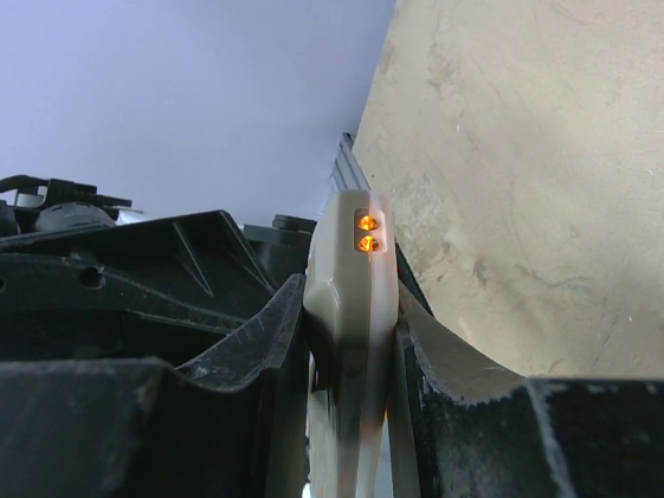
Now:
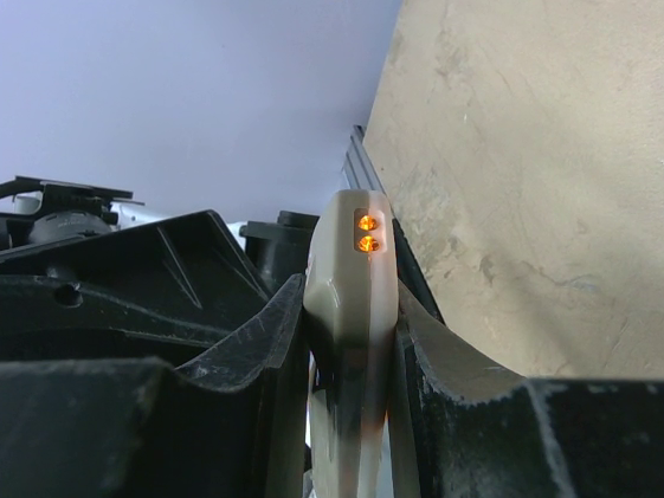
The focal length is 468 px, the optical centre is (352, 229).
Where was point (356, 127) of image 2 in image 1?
[345, 134]
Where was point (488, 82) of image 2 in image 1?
[480, 94]
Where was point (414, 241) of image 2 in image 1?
[407, 246]
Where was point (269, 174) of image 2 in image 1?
[258, 179]
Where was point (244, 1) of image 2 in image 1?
[238, 9]
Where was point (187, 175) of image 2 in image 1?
[176, 180]
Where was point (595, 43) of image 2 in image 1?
[586, 60]
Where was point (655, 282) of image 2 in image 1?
[643, 282]
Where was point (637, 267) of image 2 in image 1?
[626, 269]
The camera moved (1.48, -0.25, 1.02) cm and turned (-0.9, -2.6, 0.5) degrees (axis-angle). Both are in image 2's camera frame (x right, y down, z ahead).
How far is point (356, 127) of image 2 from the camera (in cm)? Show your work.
Same point in image 1: (345, 134)
Lens distortion: small
Without the rotation = (345, 134) rotated by (0.9, 2.6, -0.5) degrees = (365, 126)
Disparity in x = 365 − 356 = 9 px, too small to triangulate
Depth by eye ≈ 72.3 cm
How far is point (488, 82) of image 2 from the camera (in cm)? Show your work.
Same point in image 1: (480, 94)
Lens distortion: small
Without the rotation = (480, 94) rotated by (0.9, 2.6, -0.5) degrees = (503, 83)
Disparity in x = 503 − 488 = 15 px
Pixels from centre = 503 − 352 = 151 px
Depth = (focal length × move right − pixels from centre × move ahead) ÷ disparity = (468 × 1.48 − 151 × 1.02) ÷ 15 = (692.64 − 154.02) ÷ 15 = 538.62 ÷ 15 = 35.9 cm
